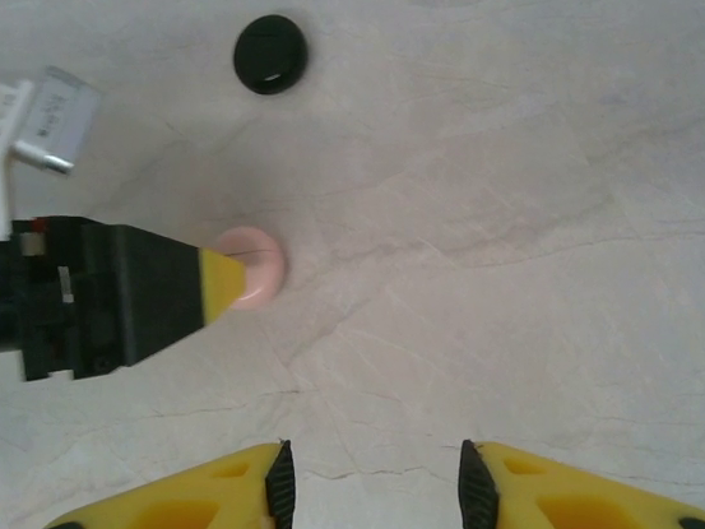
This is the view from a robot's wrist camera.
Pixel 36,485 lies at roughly 0.341 metres from the camera.
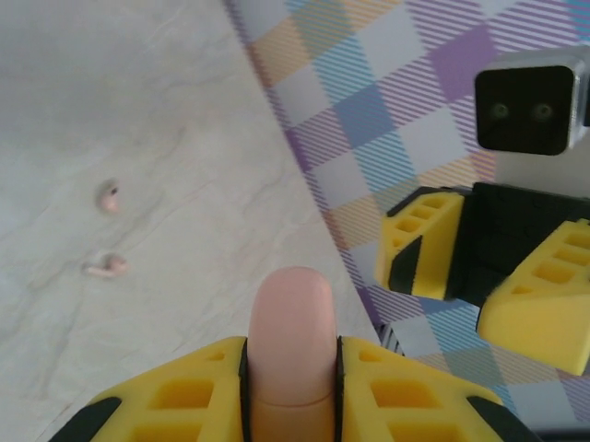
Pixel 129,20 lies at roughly 0.407 metres from the camera.
